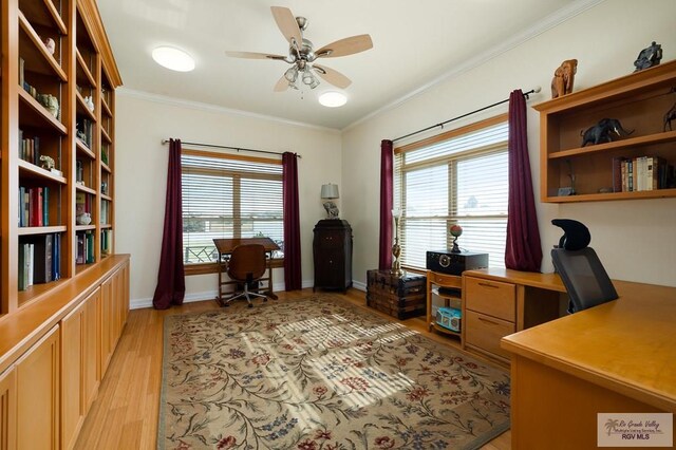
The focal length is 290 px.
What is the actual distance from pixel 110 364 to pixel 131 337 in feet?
2.11

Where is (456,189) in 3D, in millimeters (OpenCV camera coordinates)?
(1415, -421, 3465)

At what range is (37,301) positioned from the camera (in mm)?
1382

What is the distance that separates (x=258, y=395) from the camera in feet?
6.45

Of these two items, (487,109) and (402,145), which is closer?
(487,109)

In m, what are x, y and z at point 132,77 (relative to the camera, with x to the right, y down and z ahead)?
(-2.49, -1.79, 3.53)

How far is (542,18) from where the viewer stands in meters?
2.53

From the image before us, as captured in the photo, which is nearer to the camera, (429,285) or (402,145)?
(429,285)

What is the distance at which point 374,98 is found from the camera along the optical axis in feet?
13.6

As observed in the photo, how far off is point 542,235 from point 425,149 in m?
1.80

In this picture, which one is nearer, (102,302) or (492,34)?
(102,302)

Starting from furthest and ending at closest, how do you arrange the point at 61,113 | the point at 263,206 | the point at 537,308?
the point at 263,206 > the point at 537,308 > the point at 61,113

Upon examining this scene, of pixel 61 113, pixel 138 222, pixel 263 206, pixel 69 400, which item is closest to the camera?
pixel 69 400

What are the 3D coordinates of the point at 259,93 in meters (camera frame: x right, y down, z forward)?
(-1.07, -1.79, 3.96)

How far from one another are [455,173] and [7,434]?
3.73 meters

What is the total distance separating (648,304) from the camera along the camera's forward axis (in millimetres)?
1457

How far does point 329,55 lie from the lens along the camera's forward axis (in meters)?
2.40

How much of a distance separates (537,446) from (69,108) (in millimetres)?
2949

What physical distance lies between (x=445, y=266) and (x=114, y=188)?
13.1 ft

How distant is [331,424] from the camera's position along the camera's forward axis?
5.52 feet

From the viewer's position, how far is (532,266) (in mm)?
2598

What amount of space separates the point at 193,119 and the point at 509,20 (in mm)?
4045

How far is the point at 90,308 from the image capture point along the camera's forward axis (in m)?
1.74
